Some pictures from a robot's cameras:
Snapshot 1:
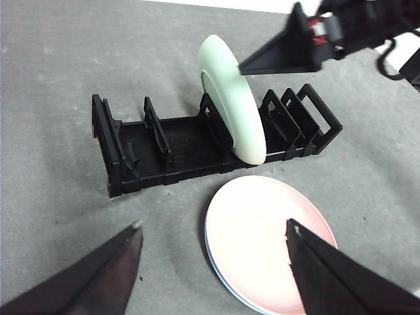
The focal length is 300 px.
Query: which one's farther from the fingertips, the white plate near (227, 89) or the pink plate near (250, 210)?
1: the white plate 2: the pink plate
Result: 2
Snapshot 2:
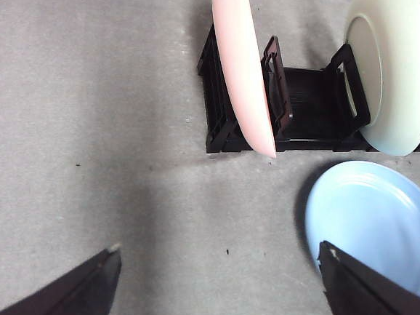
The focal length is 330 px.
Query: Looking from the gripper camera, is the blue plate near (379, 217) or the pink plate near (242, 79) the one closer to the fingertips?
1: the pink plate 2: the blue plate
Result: 1
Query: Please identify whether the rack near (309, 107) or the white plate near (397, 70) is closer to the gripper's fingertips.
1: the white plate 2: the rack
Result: 1
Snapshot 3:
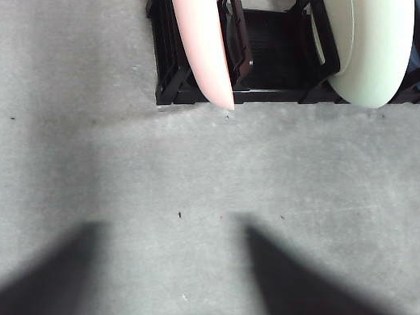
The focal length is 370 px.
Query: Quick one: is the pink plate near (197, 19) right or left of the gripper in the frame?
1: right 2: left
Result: 1
